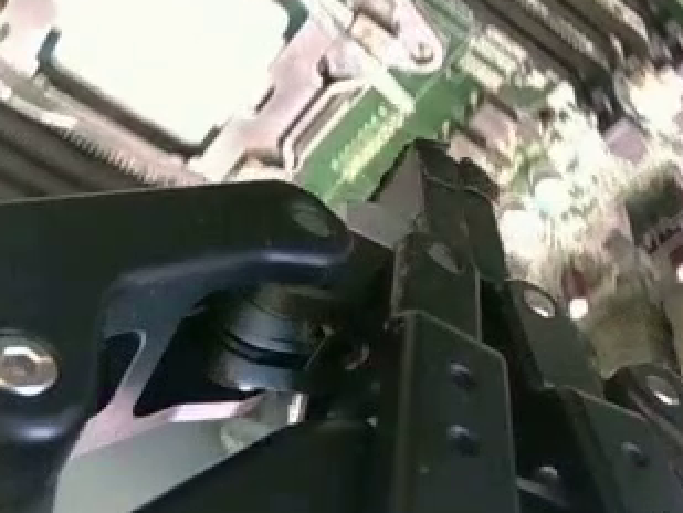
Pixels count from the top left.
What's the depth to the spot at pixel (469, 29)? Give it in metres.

0.188m

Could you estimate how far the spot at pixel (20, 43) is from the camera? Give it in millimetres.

195mm

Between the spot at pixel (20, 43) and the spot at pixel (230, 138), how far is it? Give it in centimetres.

5.0cm

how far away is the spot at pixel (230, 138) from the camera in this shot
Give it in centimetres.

20.6cm

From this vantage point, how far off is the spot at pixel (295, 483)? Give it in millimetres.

77mm

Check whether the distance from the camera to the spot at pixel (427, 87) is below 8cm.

no

